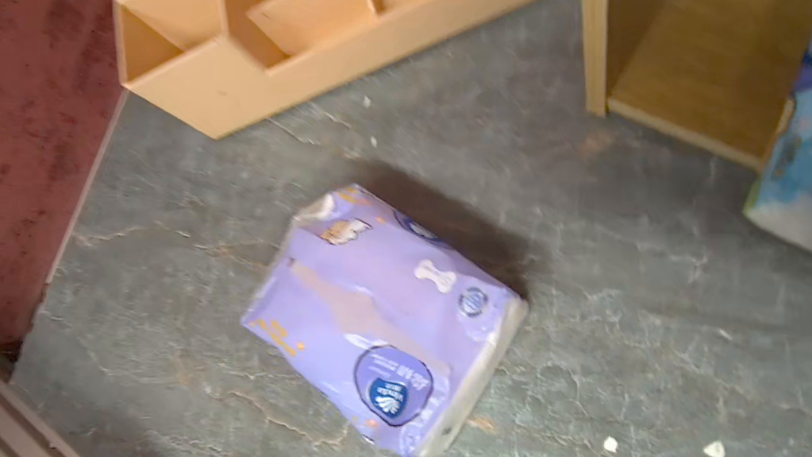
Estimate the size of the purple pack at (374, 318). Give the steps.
True span ≈ 14.1 cm
Edge pixels: (278, 252), (481, 392)
Apparent span = √((481 − 278)² + (392 − 252)²) = 247 px
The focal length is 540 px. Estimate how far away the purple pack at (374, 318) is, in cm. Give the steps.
Depth = focal length × true span / apparent span = 540 × 14.1 / 247 = 30.8 cm
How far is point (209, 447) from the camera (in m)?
0.401
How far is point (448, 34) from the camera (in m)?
0.356
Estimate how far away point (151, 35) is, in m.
0.381
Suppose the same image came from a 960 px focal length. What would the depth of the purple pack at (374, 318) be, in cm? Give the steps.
Depth = focal length × true span / apparent span = 960 × 14.1 / 247 = 54.8 cm
